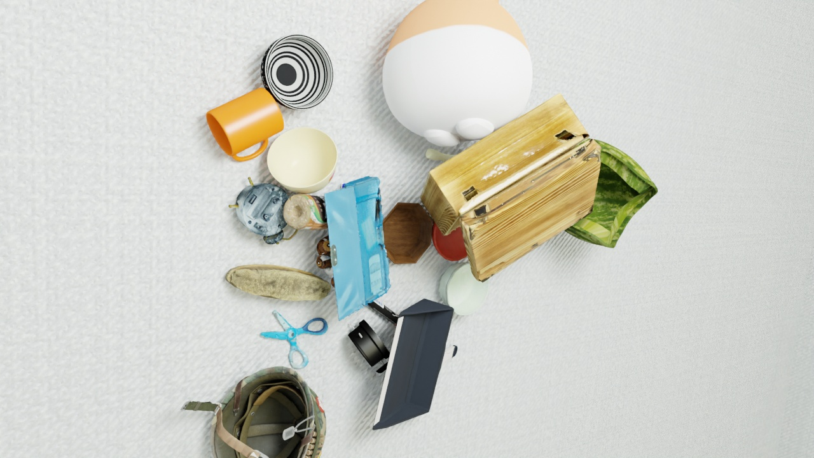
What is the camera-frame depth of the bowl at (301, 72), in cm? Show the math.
Opposite edges: (296, 34), (296, 109)
Actual size across the line of sight ≈ 12.6 cm
Size in the image = 109 − 34 = 75 px
Focal length ≈ 580 px
Distance from the camera = focal length × actual size / size in the image = 580 × 12.6 / 75 = 97.4 cm
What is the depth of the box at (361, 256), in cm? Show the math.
Opposite edges: (351, 181), (364, 305)
Actual size across the line of sight ≈ 22.5 cm
Size in the image = √((364 − 351)² + (305 − 181)²) = 125 px
Distance from the camera = focal length × actual size / size in the image = 580 × 22.5 / 125 = 104.4 cm
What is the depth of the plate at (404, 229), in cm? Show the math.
Opposite edges: (407, 202), (407, 263)
Actual size across the line of sight ≈ 12.3 cm
Size in the image = 263 − 202 = 61 px
Distance from the camera = focal length × actual size / size in the image = 580 × 12.3 / 61 = 117.0 cm
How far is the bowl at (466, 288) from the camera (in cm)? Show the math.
Opposite edges: (444, 271), (480, 307)
Actual size across the line of sight ≈ 10.9 cm
Size in the image = √((480 − 444)² + (307 − 271)²) = 51 px
Distance from the camera = focal length × actual size / size in the image = 580 × 10.9 / 51 = 124.0 cm
